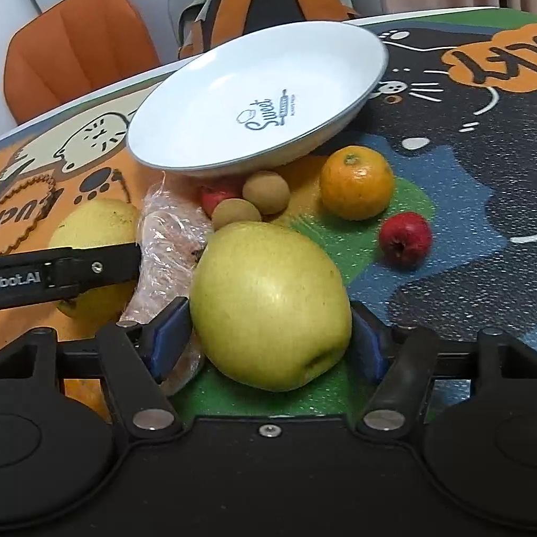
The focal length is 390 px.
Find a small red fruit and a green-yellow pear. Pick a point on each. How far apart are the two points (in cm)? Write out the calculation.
Small red fruit: at (405, 239), depth ~ 16.6 cm
Green-yellow pear: at (272, 304), depth ~ 11.5 cm
Gap across the image ~ 6.1 cm
Depth gap = 16.6 - 11.5 = 5.1 cm
Total distance = sqrt(gap across the image**2 + depth gap**2) = sqrt(6.1**2 + 5.1**2) = 8.0 cm
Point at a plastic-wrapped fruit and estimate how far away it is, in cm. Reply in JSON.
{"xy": [166, 254], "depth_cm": 18.6}
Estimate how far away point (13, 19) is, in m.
0.930
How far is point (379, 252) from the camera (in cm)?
18.8
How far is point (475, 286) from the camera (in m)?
0.157
